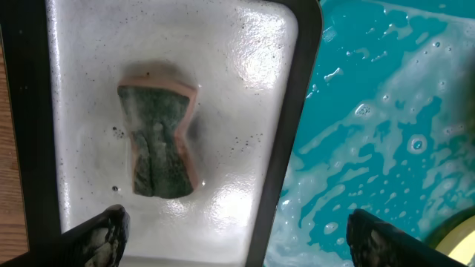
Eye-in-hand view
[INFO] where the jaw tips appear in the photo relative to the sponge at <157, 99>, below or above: Below
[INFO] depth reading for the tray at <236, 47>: 17.8 centimeters
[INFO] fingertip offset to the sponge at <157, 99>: Left: 5.5 centimeters, up: 2.1 centimeters, forward: 8.7 centimeters
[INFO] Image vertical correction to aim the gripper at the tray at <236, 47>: Up
